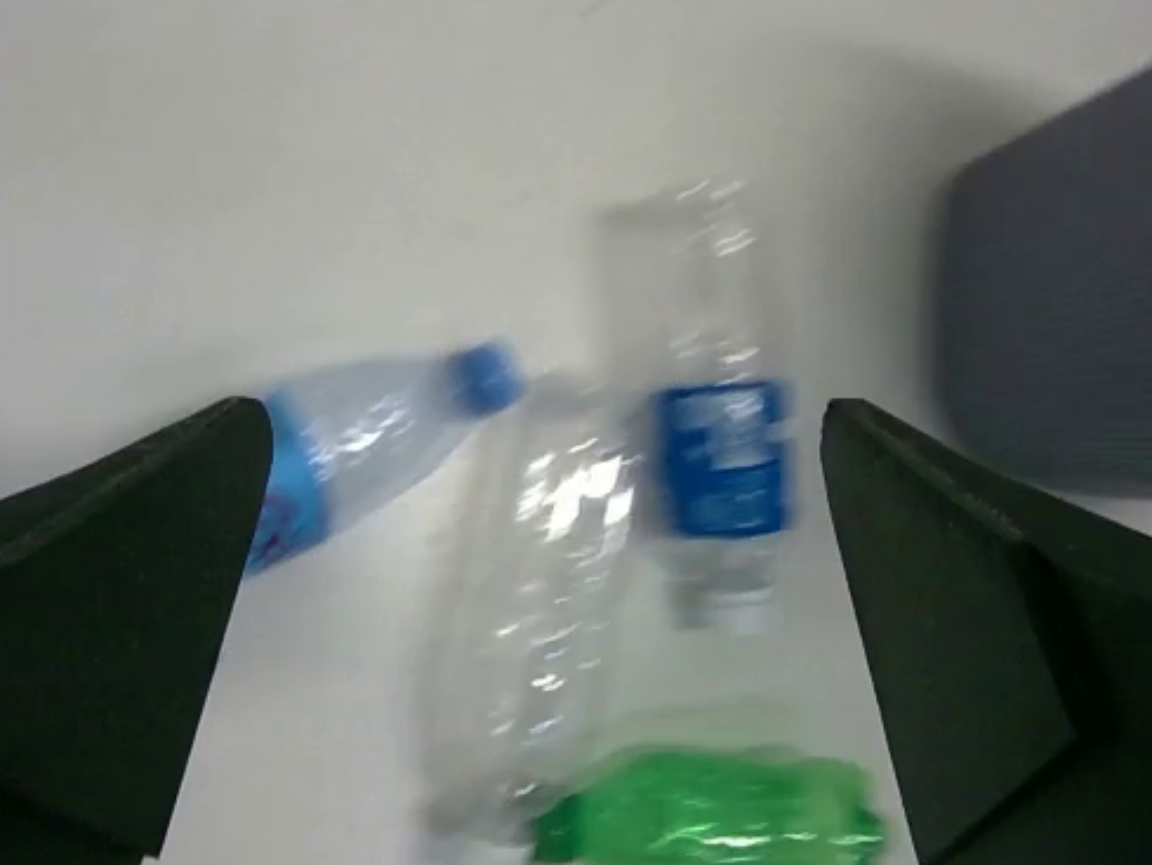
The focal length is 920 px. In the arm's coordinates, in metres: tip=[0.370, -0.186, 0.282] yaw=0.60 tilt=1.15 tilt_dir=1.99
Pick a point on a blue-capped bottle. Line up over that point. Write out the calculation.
Blue-capped bottle: at (366, 427)
Where the gripper would land: (333, 490)
Gap right in the image ≈ 0.013 m
Gap up in the image ≈ 0.028 m
Image right, in the arm's axes = (cos(yaw), sin(yaw)) = (cos(0.60), sin(0.60)) = (0.825, 0.565)
Image up, in the arm's axes = (-sin(yaw), cos(yaw)) = (-0.565, 0.825)
Move = gap right · image right + gap up · image up = 0.013 · (0.825, 0.565) + 0.028 · (-0.565, 0.825) = (-0.005, 0.030) m
Goal = tip + move = (0.370, -0.186) + (-0.005, 0.030) = (0.365, -0.156) m
Distance to move = √((-0.005)² + 0.030²) = 0.030 m
Lined up already (within 0.02 m)? 0.030 ≥ 0.02, so no
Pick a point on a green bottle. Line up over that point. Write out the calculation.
Green bottle: at (663, 809)
Where the gripper would land: (333, 490)
Gap right in the image ≈ 0.140 m
Gap up in the image ≈ -0.135 m
Image right, in the arm's axes = (cos(yaw), sin(yaw)) = (cos(0.60), sin(0.60)) = (0.825, 0.565)
Image up, in the arm's axes = (-sin(yaw), cos(yaw)) = (-0.565, 0.825)
Move = gap right · image right + gap up · image up = 0.140 · (0.825, 0.565) + (-0.135) · (-0.565, 0.825) = (0.192, -0.032) m
Goal = tip + move = (0.370, -0.186) + (0.192, -0.032) = (0.562, -0.218) m
Distance to move = √(0.192² + (-0.032)²) = 0.195 m
Lined up already (within 0.02 m)? 0.195 ≥ 0.02, so no
